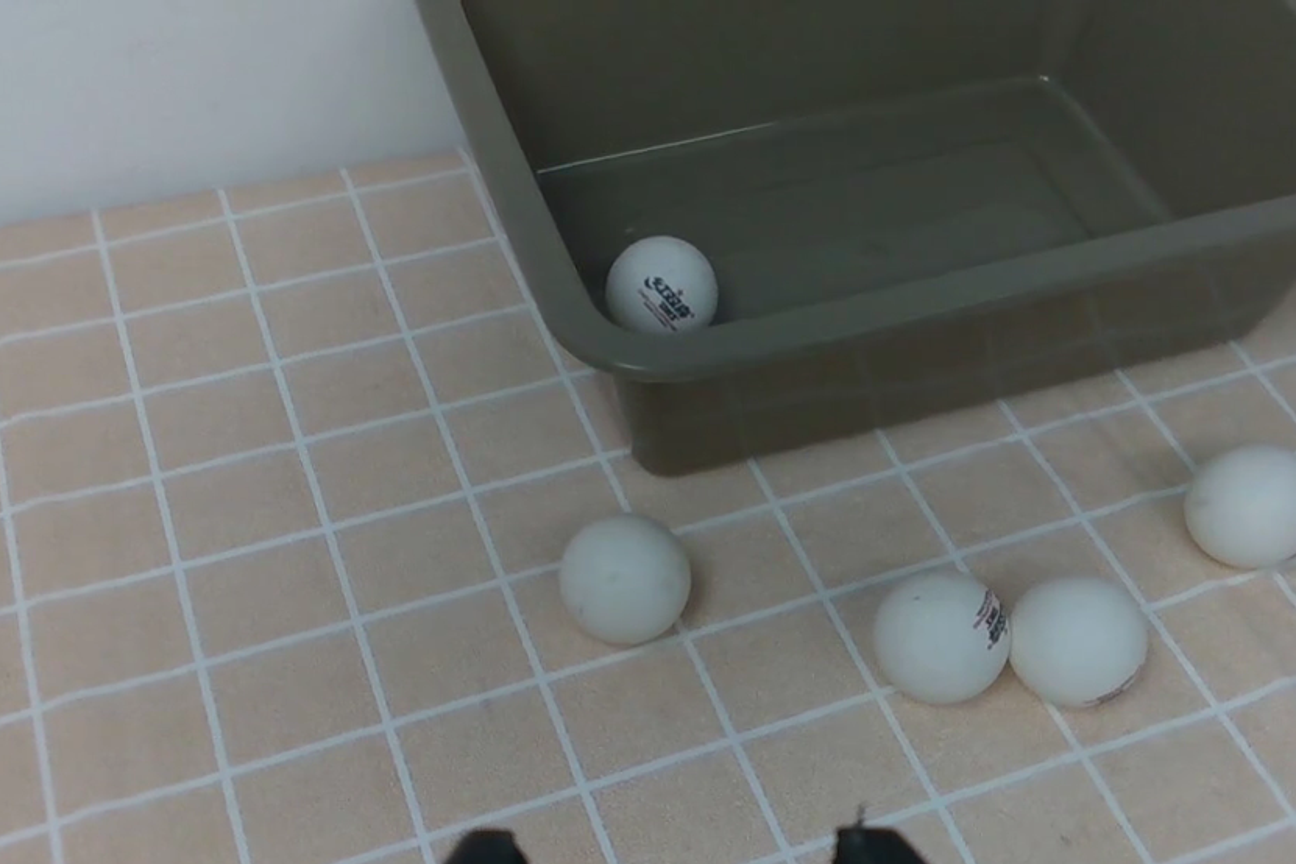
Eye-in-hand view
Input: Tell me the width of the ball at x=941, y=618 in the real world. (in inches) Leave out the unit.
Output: 1.5
